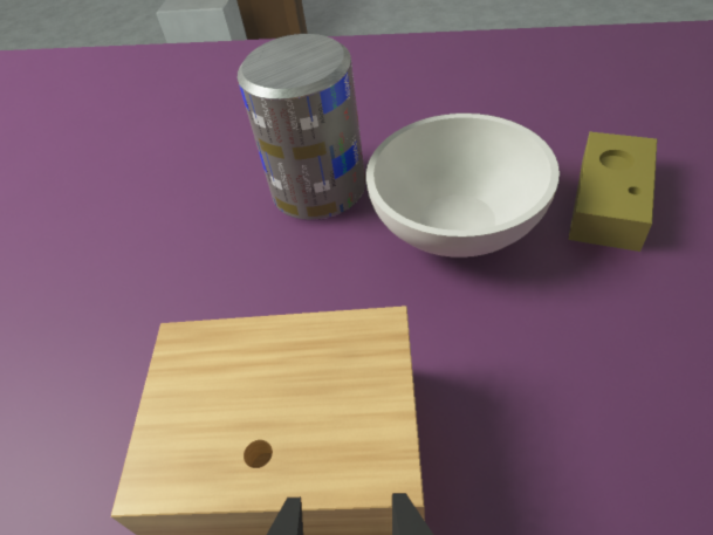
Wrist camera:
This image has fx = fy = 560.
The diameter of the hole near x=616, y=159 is 0.022 meters.
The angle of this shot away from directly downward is 41°.
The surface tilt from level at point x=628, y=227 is 90°.
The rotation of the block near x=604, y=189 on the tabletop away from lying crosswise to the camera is 70°.
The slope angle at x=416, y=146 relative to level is 71°.
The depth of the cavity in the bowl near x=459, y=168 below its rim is 0.046 meters.
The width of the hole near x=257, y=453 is 0.013 meters.
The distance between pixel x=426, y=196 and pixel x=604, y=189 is 0.117 meters.
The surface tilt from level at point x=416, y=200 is 37°.
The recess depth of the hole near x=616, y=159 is 0.005 meters.
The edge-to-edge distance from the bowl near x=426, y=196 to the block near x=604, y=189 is 0.019 meters.
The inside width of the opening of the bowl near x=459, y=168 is 0.111 meters.
